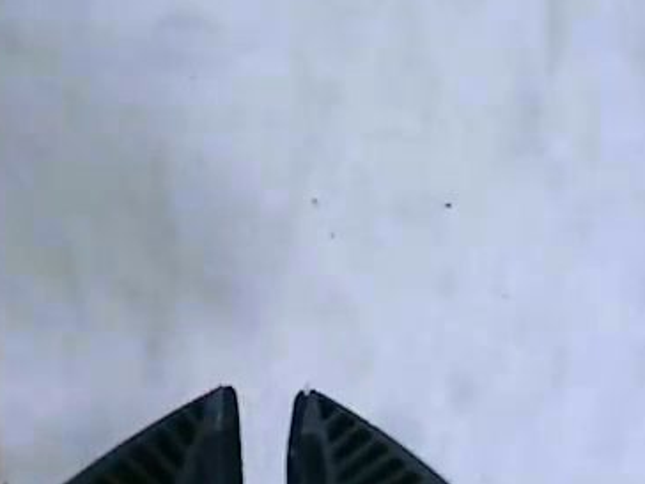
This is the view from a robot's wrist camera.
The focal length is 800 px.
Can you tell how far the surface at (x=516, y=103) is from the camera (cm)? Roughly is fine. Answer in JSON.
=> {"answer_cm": 16}
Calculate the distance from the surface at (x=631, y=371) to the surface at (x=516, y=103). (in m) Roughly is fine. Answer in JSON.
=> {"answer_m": 0.06}
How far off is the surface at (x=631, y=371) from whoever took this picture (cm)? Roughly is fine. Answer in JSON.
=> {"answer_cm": 17}
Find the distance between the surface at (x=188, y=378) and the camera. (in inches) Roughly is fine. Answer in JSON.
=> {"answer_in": 6}
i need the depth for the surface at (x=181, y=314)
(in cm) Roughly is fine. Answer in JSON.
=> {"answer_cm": 16}
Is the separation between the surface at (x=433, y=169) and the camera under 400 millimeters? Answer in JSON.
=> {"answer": true}
